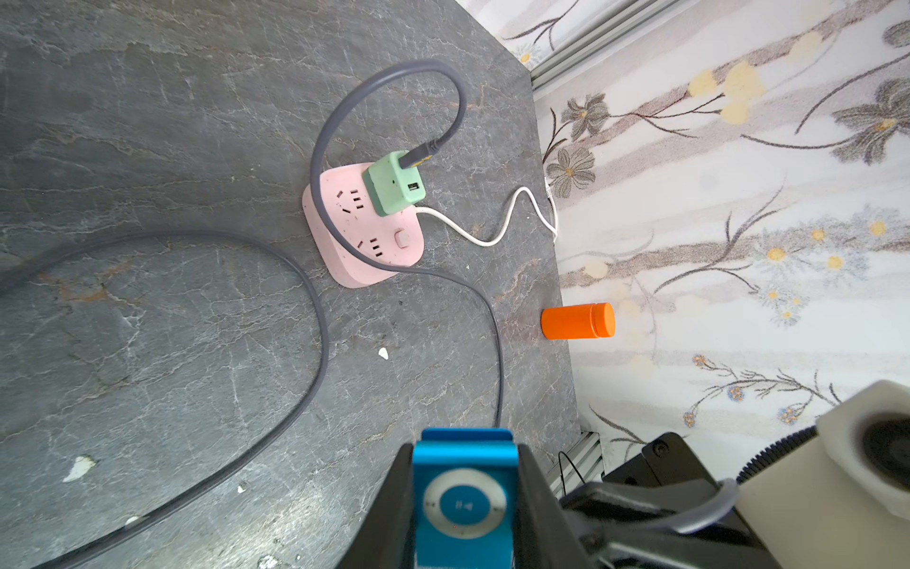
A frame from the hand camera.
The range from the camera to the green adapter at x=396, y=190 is 26.3 centimetres.
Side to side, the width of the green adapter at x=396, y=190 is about 4.9 centimetres.
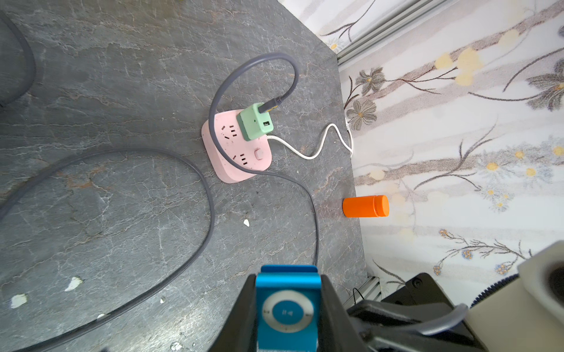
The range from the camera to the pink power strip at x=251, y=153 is 31.0 centimetres.
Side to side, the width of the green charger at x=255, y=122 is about 4.9 centimetres.
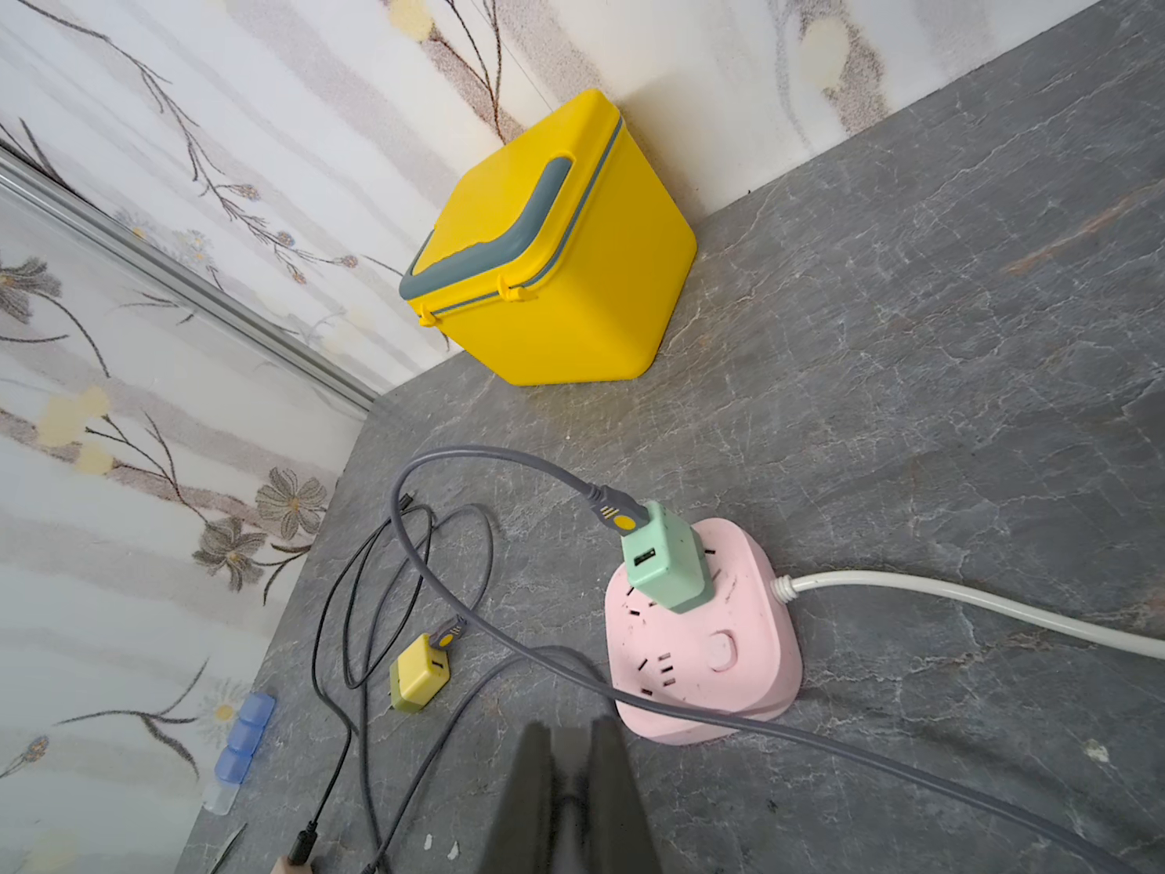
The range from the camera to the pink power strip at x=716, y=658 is 25.4 centimetres.
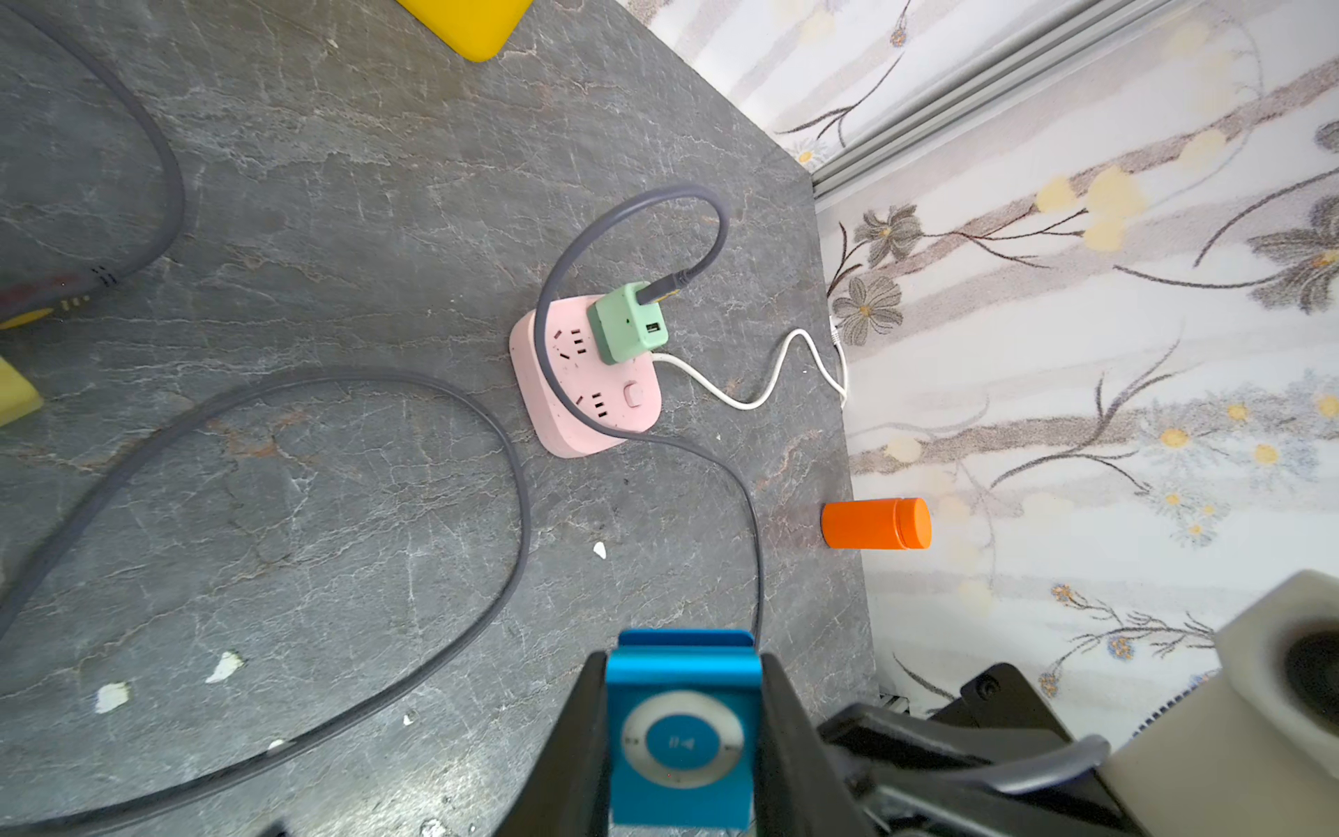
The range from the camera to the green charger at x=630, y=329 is 29.6 centimetres.
